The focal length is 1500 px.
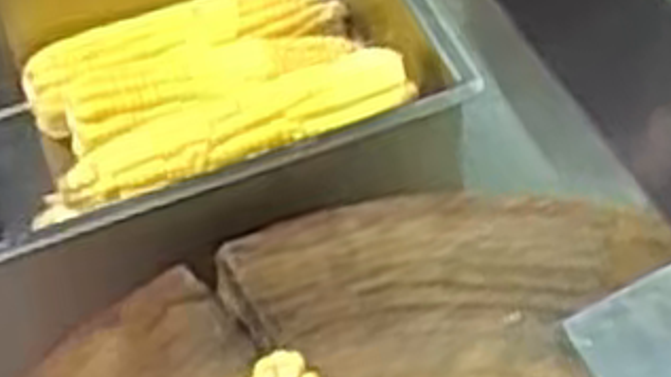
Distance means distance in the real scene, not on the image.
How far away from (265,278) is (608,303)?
16.2 centimetres

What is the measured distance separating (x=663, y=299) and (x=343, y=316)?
0.146 m

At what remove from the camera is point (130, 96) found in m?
0.849

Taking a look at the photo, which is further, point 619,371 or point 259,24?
point 259,24

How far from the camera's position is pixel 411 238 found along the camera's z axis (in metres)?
0.712

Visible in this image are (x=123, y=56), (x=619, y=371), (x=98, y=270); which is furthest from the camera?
(x=123, y=56)

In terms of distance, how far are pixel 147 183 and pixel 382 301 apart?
144 millimetres

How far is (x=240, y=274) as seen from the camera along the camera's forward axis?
0.716 metres

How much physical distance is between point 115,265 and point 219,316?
0.193 ft

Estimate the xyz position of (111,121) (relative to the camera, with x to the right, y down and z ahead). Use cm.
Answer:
(-12.4, -3.7, 84.4)

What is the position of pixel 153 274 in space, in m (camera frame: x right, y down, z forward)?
(-0.086, 0.041, 0.723)

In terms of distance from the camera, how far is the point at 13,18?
88.8cm

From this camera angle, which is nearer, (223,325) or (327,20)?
(223,325)

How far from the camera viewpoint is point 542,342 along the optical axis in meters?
0.669

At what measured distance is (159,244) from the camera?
0.714m

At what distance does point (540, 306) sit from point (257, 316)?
0.131 metres

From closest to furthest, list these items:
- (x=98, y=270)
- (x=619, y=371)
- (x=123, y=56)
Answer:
(x=619, y=371) → (x=98, y=270) → (x=123, y=56)

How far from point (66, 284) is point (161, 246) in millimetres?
49

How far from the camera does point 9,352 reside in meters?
0.748

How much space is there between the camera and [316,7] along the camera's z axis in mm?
914

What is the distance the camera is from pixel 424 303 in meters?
0.688

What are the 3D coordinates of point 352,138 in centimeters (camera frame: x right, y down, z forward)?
(0.8, -2.3, 70.6)
